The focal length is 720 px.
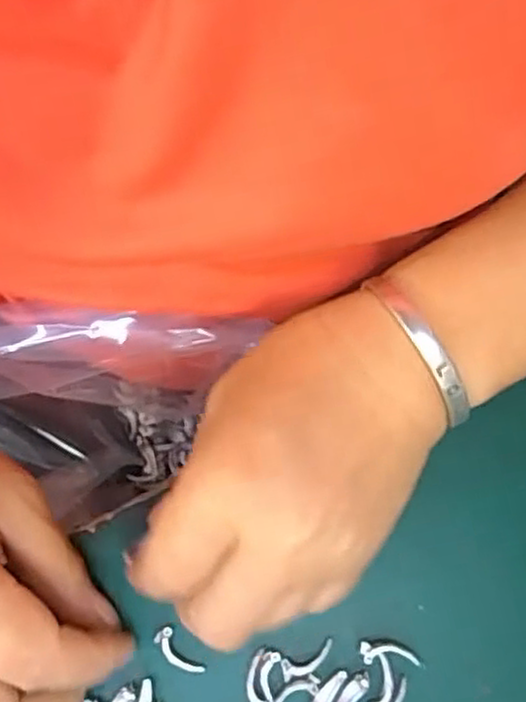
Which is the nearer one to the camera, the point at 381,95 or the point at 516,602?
the point at 381,95

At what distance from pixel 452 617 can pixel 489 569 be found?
0.85 inches

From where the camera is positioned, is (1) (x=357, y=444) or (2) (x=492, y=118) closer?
(2) (x=492, y=118)

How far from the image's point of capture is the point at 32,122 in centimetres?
19.5

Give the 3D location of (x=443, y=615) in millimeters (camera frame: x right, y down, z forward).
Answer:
(64, 94, 253)

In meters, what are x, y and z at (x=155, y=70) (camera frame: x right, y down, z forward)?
(-0.027, -0.071, 0.183)

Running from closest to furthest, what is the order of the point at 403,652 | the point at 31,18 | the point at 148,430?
the point at 31,18 < the point at 403,652 < the point at 148,430

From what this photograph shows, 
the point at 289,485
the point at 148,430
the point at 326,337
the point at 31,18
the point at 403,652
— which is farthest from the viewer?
the point at 148,430

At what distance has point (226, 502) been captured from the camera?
0.667 ft

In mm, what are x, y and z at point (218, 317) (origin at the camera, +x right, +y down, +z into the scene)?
(-17, -13, 284)

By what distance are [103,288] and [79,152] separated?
0.061m

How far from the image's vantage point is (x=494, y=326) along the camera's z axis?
0.220m

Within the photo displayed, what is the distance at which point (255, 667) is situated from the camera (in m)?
0.248

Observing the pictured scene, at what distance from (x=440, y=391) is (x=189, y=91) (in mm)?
114

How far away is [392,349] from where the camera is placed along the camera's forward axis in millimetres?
219

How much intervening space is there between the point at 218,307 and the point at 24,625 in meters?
0.129

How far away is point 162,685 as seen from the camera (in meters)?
0.248

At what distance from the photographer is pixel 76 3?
0.587 feet

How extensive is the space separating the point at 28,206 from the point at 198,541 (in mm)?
109

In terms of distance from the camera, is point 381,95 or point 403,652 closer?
point 381,95

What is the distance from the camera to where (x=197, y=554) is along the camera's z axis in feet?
0.685

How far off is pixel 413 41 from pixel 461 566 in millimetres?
180

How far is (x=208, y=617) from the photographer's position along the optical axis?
21.5 cm
